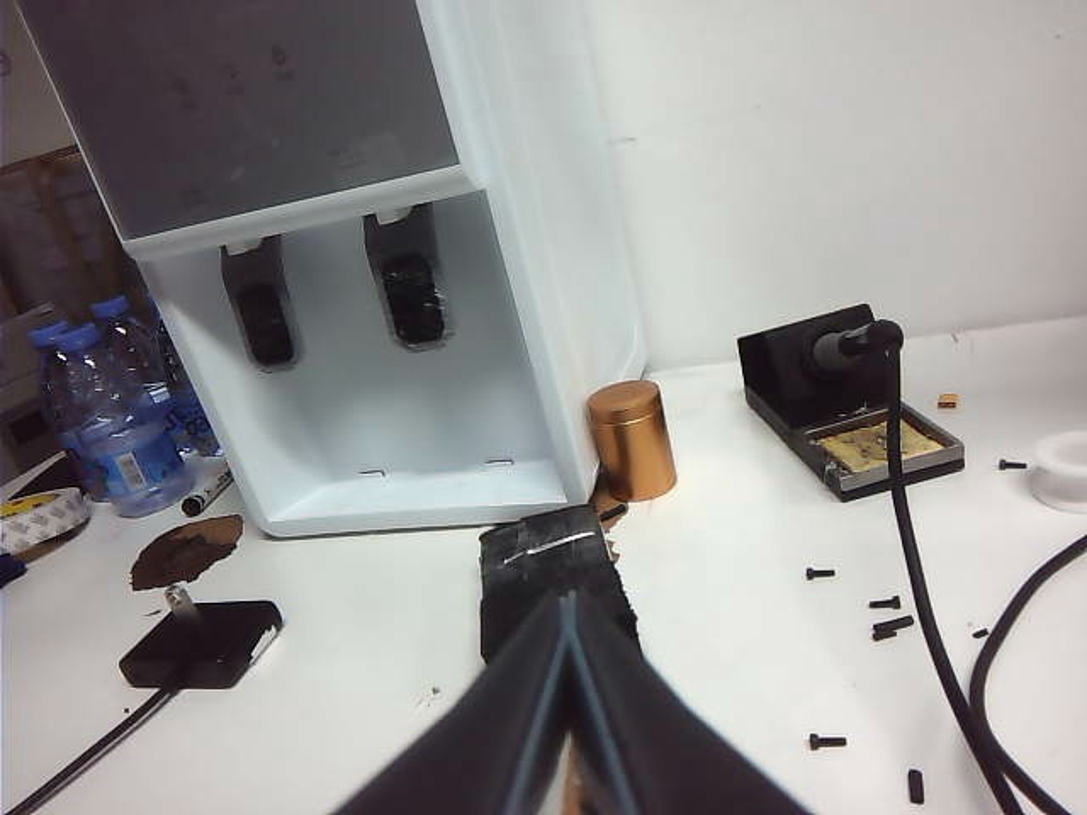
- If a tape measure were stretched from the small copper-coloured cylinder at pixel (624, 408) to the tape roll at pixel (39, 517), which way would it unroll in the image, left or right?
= left
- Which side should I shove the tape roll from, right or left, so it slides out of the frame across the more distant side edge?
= left
